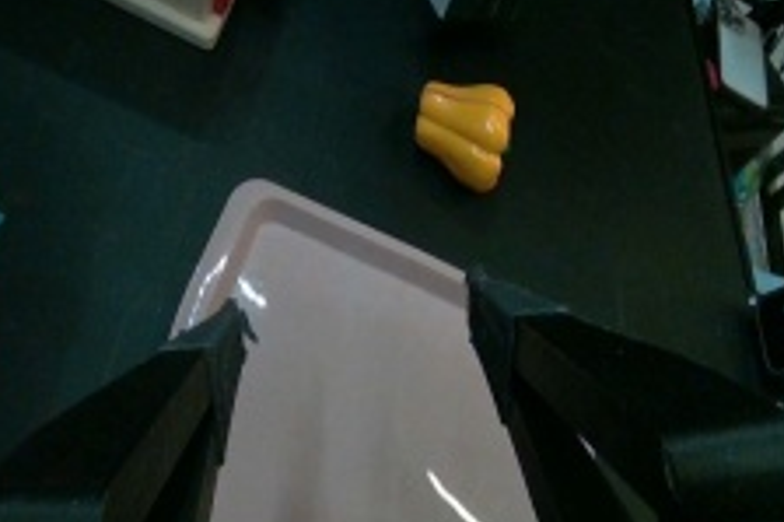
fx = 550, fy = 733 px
**What's the grasp width for the yellow-orange pepper-shaped chunk at (x=470, y=127)?**
2.2 inches

**Estimate depth: the yellow-orange pepper-shaped chunk at (x=470, y=127).**
13.4 inches

